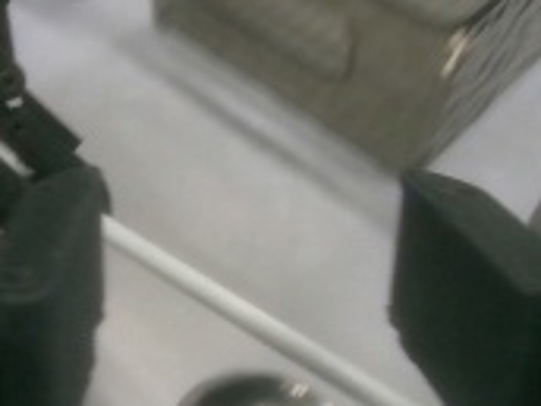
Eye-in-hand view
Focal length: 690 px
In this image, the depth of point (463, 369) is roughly 8.4 centimetres.
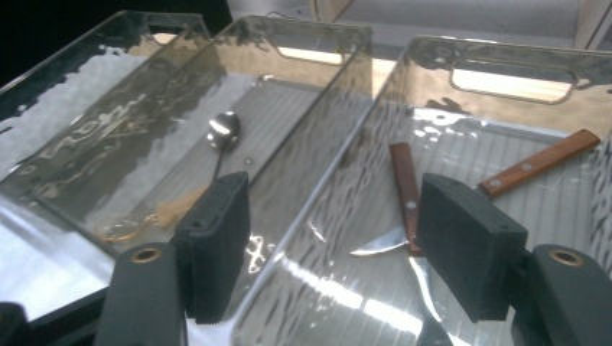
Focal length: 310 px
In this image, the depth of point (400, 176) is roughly 24.4 centimetres.
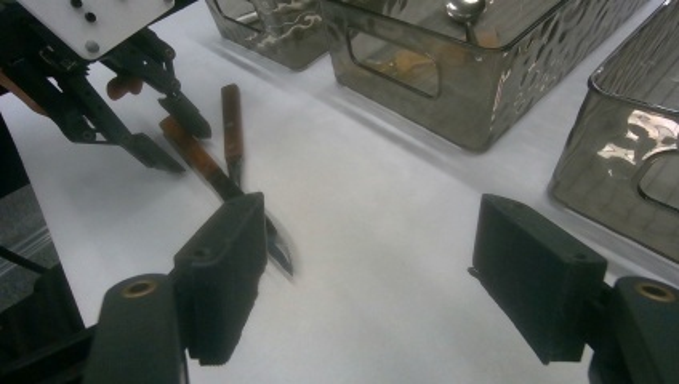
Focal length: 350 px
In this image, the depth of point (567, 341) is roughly 7.1 centimetres.
